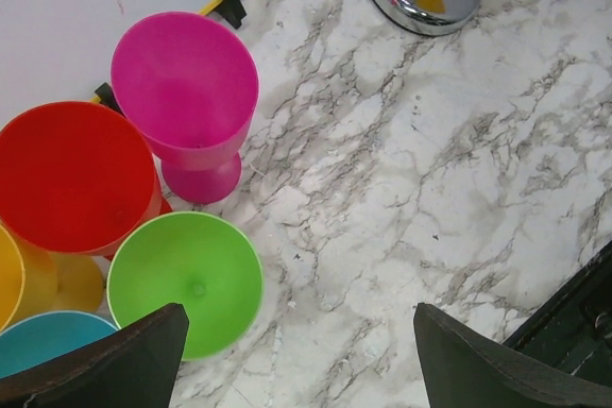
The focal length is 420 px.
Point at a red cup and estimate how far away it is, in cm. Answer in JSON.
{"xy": [73, 183], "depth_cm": 26.9}
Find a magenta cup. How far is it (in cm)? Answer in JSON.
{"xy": [184, 77], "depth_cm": 29.0}
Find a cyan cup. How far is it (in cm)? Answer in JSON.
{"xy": [43, 337], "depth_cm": 23.9}
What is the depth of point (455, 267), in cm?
45.2
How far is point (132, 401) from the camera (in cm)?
10.7
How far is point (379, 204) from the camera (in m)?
0.439
